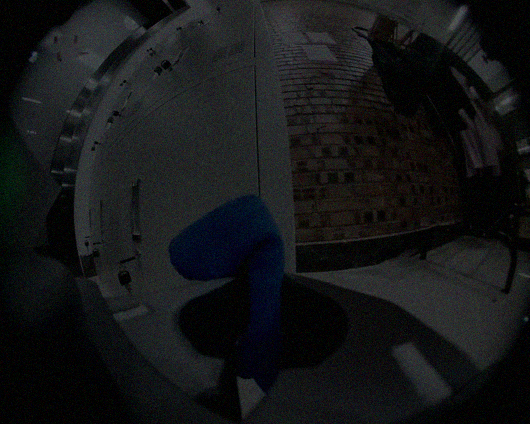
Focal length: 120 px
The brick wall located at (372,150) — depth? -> 47.7 centimetres
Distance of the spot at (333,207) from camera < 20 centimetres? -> no
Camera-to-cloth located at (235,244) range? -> 8.8 centimetres
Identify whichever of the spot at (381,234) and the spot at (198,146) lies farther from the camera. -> the spot at (381,234)
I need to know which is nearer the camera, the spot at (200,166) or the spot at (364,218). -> the spot at (200,166)
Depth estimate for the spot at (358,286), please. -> 31.9 centimetres
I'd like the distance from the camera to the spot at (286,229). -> 11.4 centimetres
